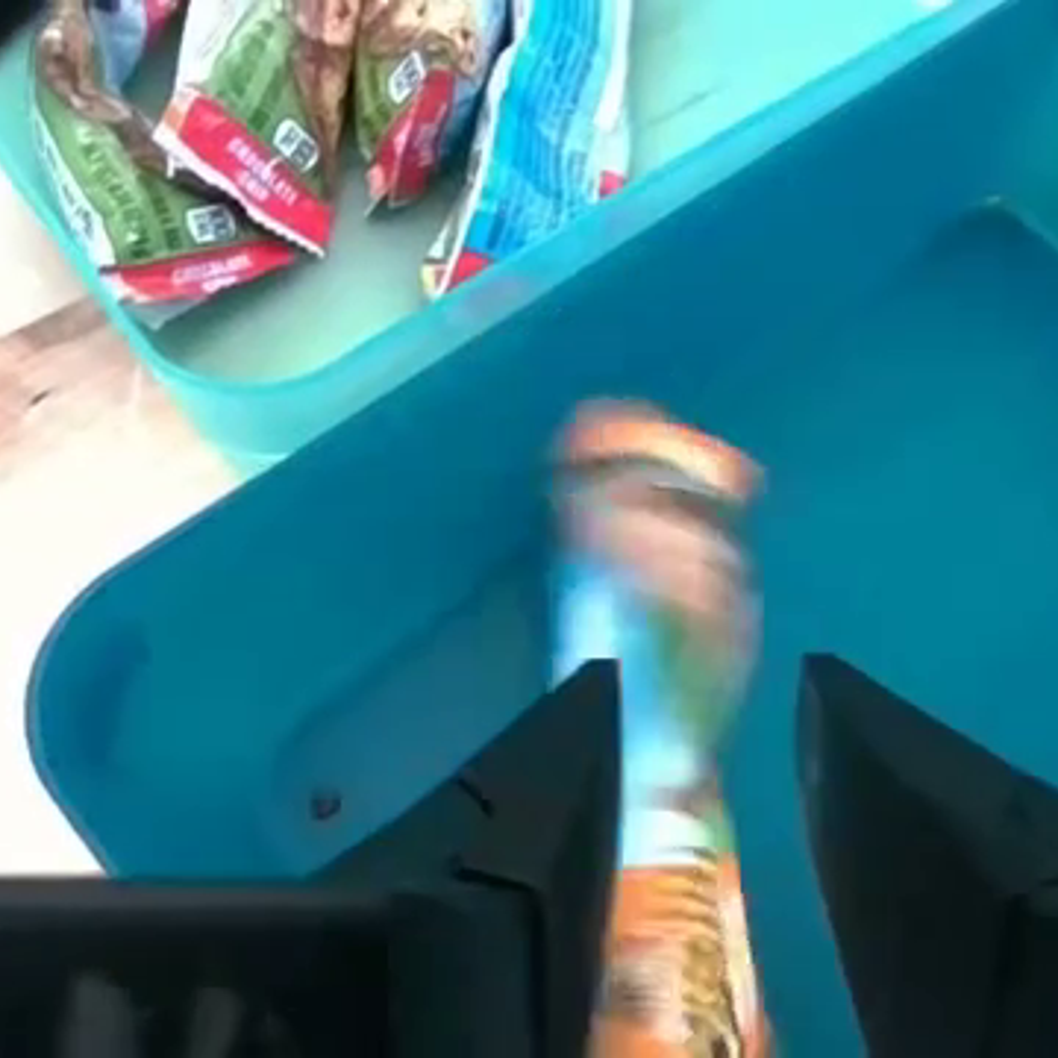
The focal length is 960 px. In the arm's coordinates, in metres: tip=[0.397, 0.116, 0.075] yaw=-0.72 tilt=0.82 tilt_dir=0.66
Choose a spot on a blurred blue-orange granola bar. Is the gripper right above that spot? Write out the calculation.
Blurred blue-orange granola bar: at (648, 636)
Going straight down, the gripper lands at: (644, 780)
Error right in the picture ≈ 0.001 m
Error up in the picture ≈ 0.025 m
Picture right, in the arm's axes = (cos(yaw), sin(yaw)) = (cos(-0.72), sin(-0.72)) = (0.752, -0.659)
Picture up, in the arm's axes = (-sin(yaw), cos(yaw)) = (0.659, 0.752)
Move = error right × picture right + error up × picture up = 0.001 × (0.752, -0.659) + 0.025 × (0.659, 0.752) = (0.017, 0.018) m
Target = tip + move = (0.397, 0.116) + (0.017, 0.018) = (0.414, 0.134) m
Length of the move = √(0.017² + 0.018²) = 0.025 m
Lined up (within 0.02 m)? 0.025 ≥ 0.02, so no
